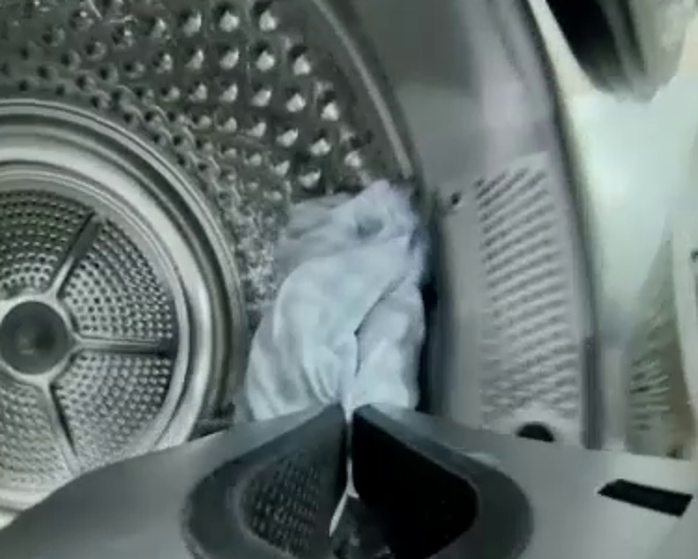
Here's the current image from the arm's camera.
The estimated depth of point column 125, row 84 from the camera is 21.8 centimeters.
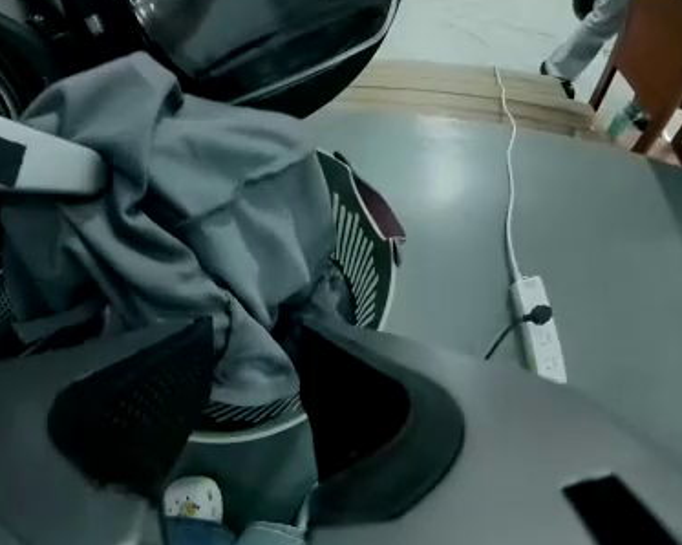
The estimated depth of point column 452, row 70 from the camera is 100.0 centimeters.
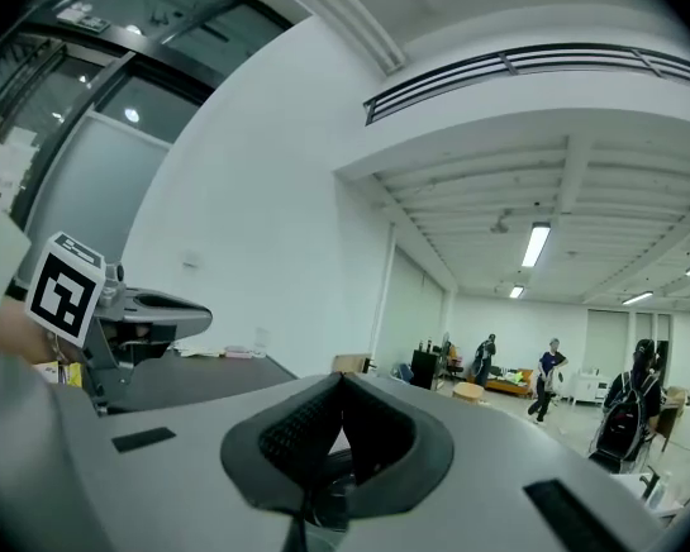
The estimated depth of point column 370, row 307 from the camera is 217.0 centimeters.
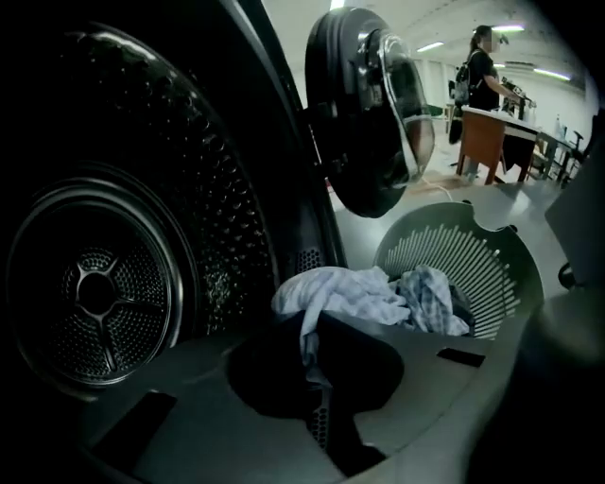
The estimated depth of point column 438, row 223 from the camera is 26.3 centimeters.
